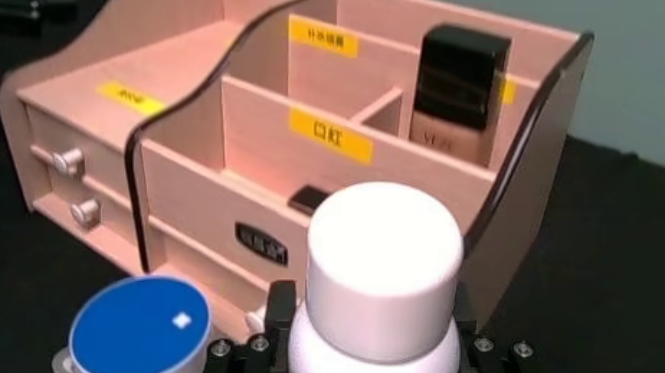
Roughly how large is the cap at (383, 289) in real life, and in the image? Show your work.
Real span ≈ 4.0 cm
Opposite edges: (380, 362), (388, 183)
Apparent span = √((388 − 380)² + (362 − 183)²) = 179 px
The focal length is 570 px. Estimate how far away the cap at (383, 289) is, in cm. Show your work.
Distance from the camera = focal length × real span ÷ apparent span = 570 × 4.0 ÷ 179 = 12.7 cm
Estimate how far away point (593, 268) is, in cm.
34.2
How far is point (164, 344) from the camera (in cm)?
21.6
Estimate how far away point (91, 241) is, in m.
0.34
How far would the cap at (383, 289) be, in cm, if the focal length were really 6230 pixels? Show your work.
Distance from the camera = focal length × real span ÷ apparent span = 6230 × 4.0 ÷ 179 = 139.2 cm
